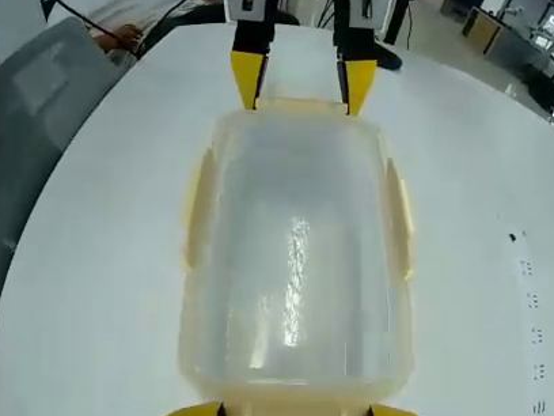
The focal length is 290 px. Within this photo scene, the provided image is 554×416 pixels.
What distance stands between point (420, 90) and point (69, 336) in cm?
59.4

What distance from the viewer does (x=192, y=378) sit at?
166mm

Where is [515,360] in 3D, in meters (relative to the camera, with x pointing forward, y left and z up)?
(0.184, -0.246, -0.141)

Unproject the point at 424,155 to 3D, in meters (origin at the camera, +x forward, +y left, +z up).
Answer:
(0.329, -0.185, 0.075)

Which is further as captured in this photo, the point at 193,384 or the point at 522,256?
the point at 522,256

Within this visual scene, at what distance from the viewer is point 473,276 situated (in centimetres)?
23.6

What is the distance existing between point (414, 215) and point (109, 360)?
0.316 m

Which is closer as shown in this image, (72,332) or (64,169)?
(72,332)

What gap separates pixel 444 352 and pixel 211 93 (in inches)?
16.18

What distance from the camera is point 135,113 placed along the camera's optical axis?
1.143ft

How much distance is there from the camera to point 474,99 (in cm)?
46.6

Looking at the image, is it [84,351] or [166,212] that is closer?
[84,351]

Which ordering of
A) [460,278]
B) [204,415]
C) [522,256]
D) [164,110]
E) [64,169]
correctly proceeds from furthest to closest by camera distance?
1. [164,110]
2. [64,169]
3. [522,256]
4. [460,278]
5. [204,415]

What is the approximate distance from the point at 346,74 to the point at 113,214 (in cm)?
24.1

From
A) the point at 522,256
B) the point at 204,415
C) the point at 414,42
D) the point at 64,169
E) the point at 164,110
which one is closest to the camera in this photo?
the point at 204,415

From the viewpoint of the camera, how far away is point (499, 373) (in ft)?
0.586

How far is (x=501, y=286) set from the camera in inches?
9.15

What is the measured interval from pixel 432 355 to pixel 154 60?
23.43 inches

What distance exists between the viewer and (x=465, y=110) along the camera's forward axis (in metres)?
0.424

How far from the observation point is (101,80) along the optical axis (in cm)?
38.9

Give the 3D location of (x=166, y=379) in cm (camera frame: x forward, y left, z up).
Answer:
(17.4, 8.6, -12.4)

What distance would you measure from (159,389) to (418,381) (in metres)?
0.208

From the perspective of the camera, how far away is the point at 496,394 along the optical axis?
166 millimetres
